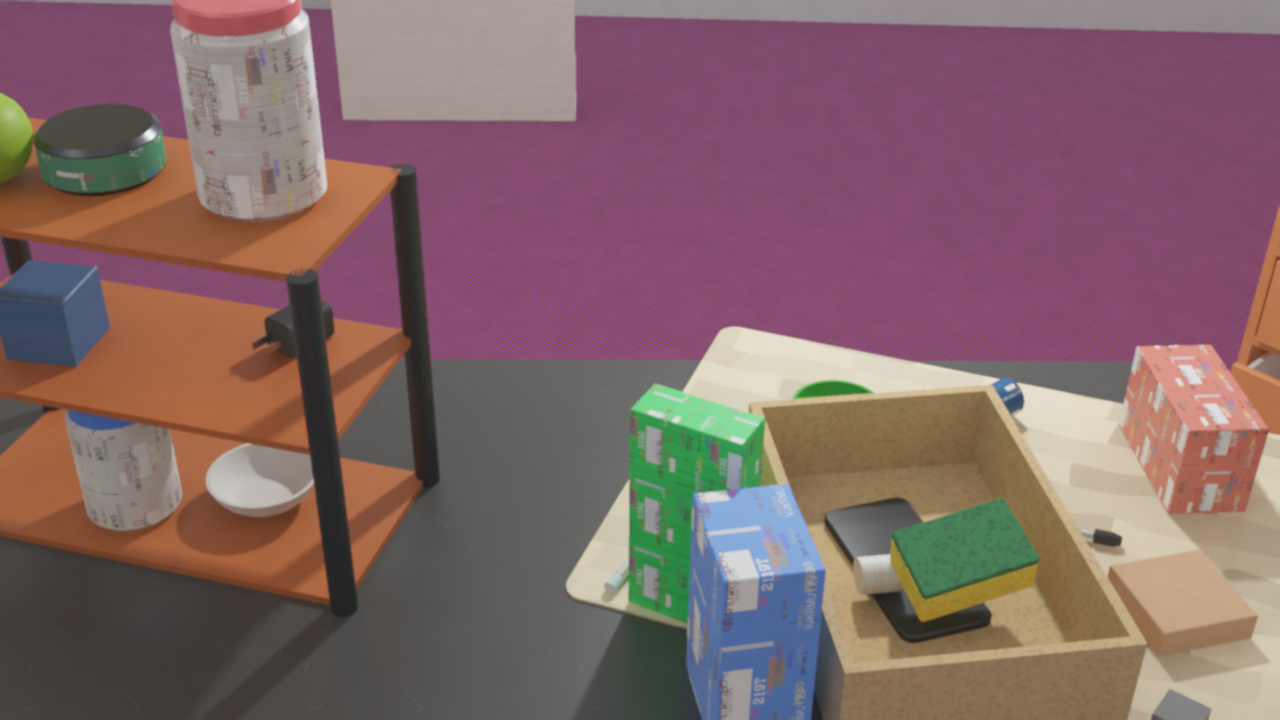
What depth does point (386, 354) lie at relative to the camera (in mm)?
1128

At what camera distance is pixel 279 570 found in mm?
1130

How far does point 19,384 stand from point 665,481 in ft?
1.550

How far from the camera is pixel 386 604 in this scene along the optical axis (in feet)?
3.639

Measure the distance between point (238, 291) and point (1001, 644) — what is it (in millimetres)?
2323

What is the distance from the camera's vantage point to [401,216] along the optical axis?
3.578ft

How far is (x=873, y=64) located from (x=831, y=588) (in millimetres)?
3231

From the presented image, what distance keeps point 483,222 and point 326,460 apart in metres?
2.378

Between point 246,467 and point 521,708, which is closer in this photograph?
point 521,708

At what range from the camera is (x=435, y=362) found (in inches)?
54.31

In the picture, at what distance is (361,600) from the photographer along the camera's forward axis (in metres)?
1.112

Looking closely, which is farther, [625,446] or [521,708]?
[625,446]

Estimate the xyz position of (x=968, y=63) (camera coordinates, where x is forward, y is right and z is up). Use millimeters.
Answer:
(4173, 906, 818)

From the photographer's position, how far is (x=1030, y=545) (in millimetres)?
1052

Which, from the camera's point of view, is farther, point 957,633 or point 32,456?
point 32,456

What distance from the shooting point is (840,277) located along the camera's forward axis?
3178 millimetres

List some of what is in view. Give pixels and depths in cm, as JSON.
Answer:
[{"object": "sponge", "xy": [963, 559], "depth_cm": 104.9}]

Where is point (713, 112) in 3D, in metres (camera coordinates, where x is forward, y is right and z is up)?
(3.878, 0.188, 0.634)
